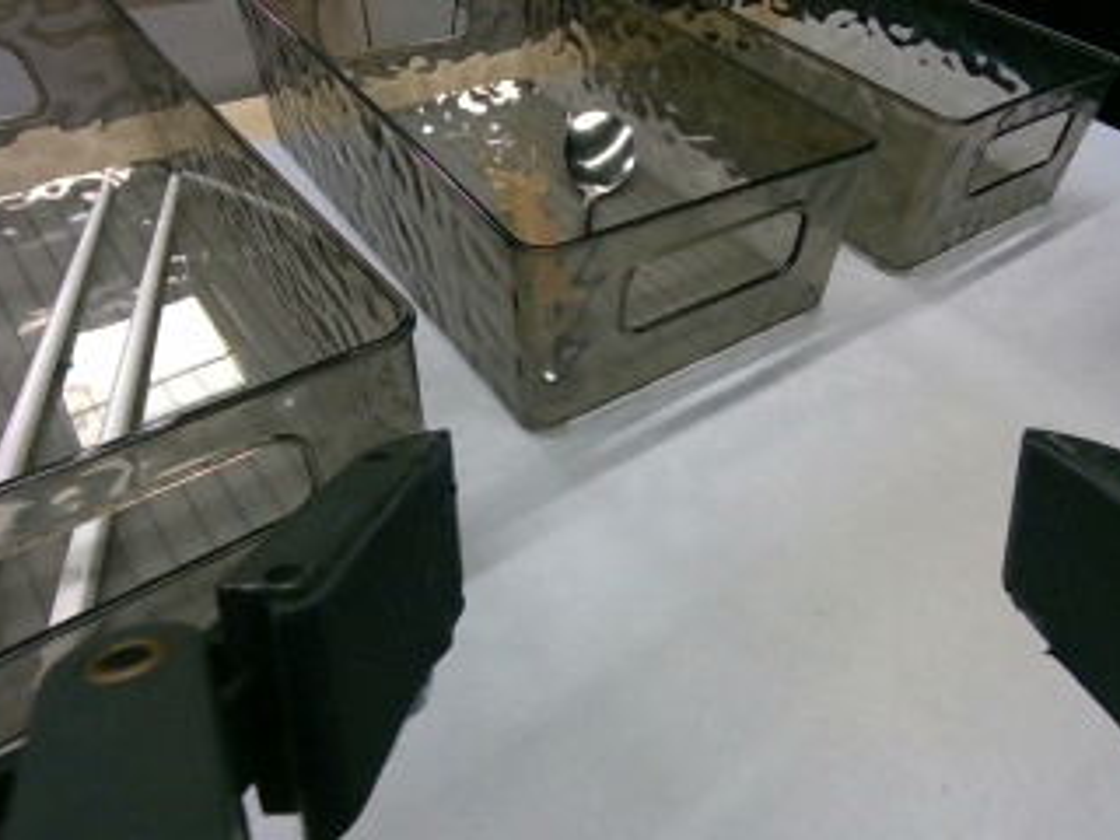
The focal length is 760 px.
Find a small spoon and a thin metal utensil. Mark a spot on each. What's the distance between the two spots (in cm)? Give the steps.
Small spoon: at (600, 134), depth ≈ 36.2 cm
Thin metal utensil: at (61, 323), depth ≈ 26.9 cm
Offset across the image ≈ 21.0 cm
Depth offset = 36.2 - 26.9 = 9.3 cm
Distance = √(offset across the image² + depth offset²) = √(21.0² + 9.3²) = 23.0 cm
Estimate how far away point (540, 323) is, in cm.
23.0
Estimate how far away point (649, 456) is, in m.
0.264
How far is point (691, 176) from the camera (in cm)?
37.5
